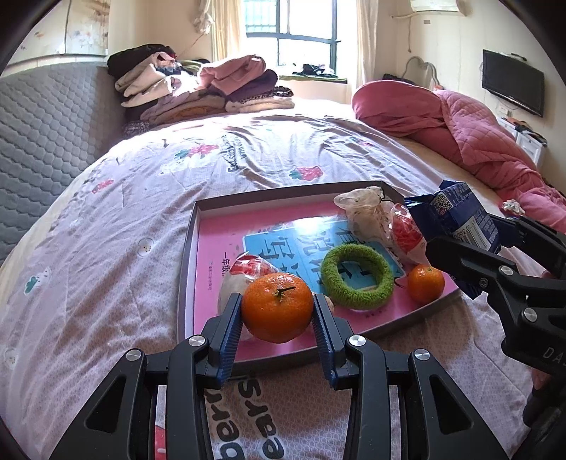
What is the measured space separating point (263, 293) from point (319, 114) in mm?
966

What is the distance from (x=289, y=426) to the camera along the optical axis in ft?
0.373

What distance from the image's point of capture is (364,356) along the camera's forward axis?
67 mm

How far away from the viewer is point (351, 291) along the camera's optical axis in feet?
0.581

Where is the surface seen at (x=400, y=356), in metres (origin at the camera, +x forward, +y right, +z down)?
(0.069, 0.048, 0.045)

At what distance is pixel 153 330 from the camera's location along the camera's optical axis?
168mm

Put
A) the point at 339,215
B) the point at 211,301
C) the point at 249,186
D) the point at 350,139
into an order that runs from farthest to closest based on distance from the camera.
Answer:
the point at 350,139 → the point at 249,186 → the point at 339,215 → the point at 211,301

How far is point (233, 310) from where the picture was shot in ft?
0.330

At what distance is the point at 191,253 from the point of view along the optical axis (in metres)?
0.225

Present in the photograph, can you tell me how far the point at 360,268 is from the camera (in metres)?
0.224

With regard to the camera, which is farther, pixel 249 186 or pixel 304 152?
pixel 304 152

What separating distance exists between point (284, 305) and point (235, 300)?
0.027m

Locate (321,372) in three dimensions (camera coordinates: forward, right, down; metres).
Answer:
(0.146, 0.032, 0.101)

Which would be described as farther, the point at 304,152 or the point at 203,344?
the point at 304,152

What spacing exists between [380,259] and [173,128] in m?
0.852

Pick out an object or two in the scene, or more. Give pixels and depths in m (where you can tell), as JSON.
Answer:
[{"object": "clear bag", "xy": [364, 209]}, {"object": "orange mandarin", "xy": [278, 307], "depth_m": 0.098}, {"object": "pink strawberry-print sheet", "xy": [105, 255], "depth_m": 0.234}, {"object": "pink floor", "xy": [212, 233], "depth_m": 0.273}, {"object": "green ring", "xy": [357, 276]}, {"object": "red quilt", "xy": [460, 127]}]

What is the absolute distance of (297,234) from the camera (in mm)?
268

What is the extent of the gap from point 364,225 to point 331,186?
0.098 metres
